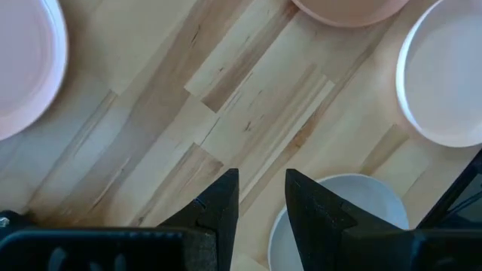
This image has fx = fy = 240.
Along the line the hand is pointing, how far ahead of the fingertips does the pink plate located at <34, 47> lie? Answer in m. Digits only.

0.150

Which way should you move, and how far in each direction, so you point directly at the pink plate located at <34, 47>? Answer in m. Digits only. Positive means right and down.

(-0.211, -0.057)

